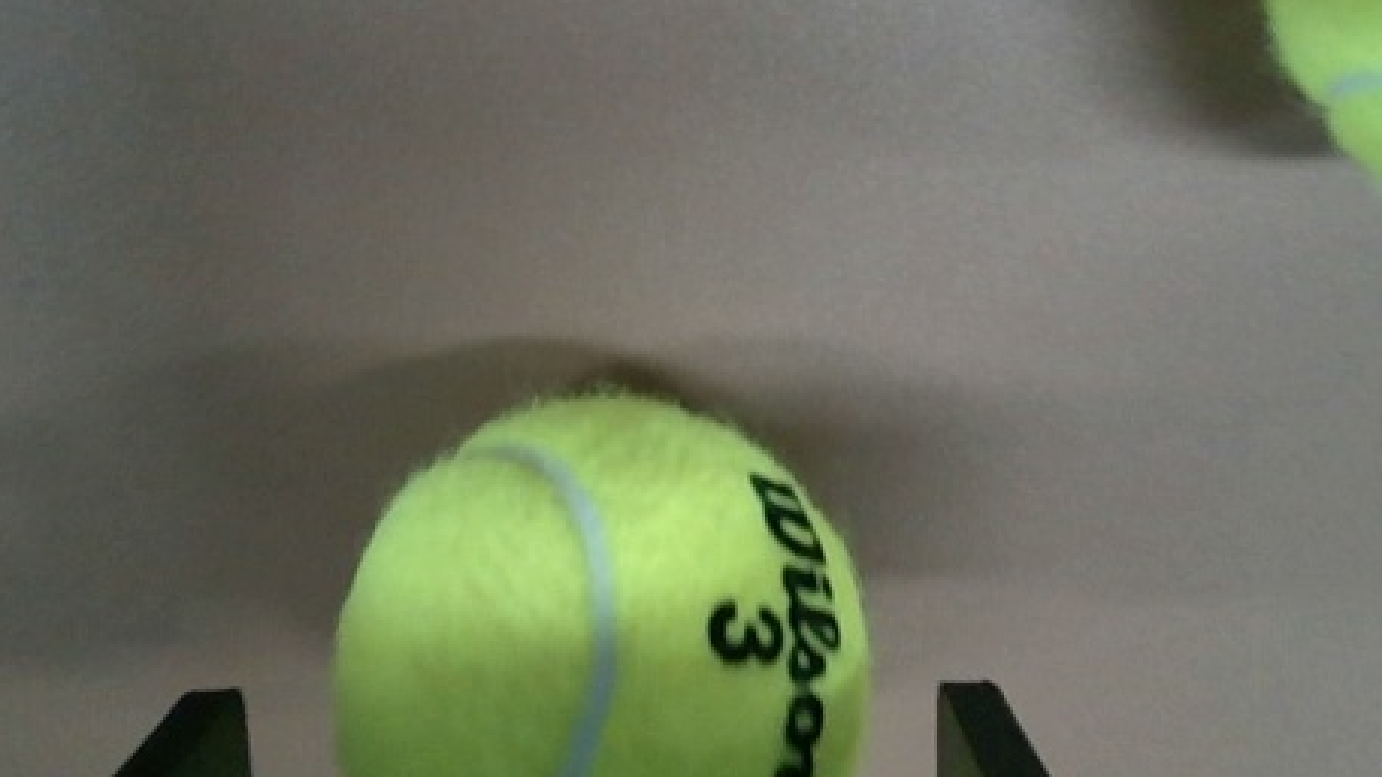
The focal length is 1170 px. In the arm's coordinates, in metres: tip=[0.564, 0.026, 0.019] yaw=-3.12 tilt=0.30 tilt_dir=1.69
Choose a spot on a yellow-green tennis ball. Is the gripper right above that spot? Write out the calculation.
Yellow-green tennis ball: pixel (597, 684)
Going straight down, the gripper lands at: (594, 708)
Offset right in the picture ≈ 0.002 m
Offset up in the picture ≈ 0.035 m
Picture right, in the arm's axes = (cos(yaw), sin(yaw)) = (cos(-3.12), sin(-3.12)) = (-1.000, -0.022)
Picture up, in the arm's axes = (-sin(yaw), cos(yaw)) = (0.022, -1.000)
Move = offset right × picture right + offset up × picture up = 0.002 × (-1.000, -0.022) + 0.035 × (0.022, -1.000) = (-0.001, -0.035) m
Target = tip + move = (0.564, 0.026) + (-0.001, -0.035) = (0.563, -0.009) m
Length of the move = √((-0.001)² + (-0.035)²) = 0.035 m
Lined up (within 0.02 m)? 0.035 ≥ 0.02, so no
